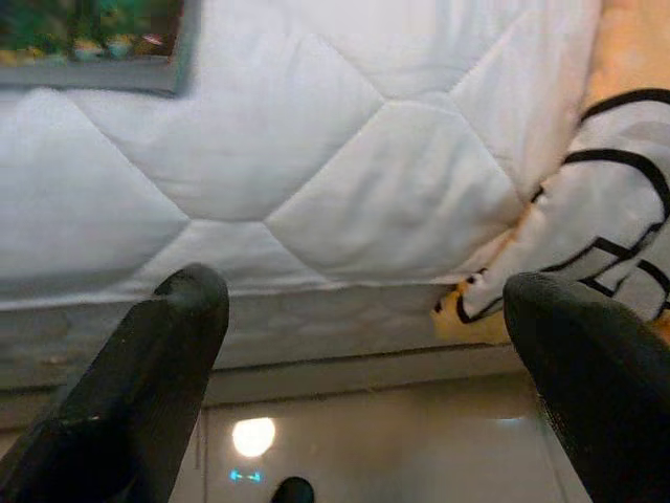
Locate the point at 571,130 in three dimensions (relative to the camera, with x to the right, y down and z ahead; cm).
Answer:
(12.1, -6.1, 21.6)

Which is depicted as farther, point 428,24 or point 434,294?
point 434,294

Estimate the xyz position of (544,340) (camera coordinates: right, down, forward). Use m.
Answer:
(0.042, 0.018, 0.084)

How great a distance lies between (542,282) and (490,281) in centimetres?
16.0

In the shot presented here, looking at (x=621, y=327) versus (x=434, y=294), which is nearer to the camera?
(x=621, y=327)

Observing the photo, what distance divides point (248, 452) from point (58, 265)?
529 millimetres

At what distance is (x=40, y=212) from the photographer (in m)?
0.199

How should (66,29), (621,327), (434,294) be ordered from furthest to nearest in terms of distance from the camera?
1. (434,294)
2. (66,29)
3. (621,327)

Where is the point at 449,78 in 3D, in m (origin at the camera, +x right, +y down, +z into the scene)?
(0.058, -0.086, 0.213)

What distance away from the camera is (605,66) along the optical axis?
0.687 ft

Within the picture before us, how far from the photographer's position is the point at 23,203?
0.196m

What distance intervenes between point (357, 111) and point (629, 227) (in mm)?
159

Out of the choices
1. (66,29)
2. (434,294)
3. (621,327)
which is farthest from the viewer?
(434,294)

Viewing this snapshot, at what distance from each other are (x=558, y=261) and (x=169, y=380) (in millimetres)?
226

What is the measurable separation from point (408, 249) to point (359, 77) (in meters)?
0.096

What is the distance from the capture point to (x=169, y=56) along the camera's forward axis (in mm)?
195

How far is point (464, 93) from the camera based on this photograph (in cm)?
21.3

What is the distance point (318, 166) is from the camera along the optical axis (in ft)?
0.689

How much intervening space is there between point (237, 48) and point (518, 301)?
0.176 meters

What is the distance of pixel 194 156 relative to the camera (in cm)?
20.1

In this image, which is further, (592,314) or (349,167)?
(349,167)

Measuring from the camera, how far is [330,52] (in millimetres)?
207

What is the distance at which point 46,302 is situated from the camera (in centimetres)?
23.0
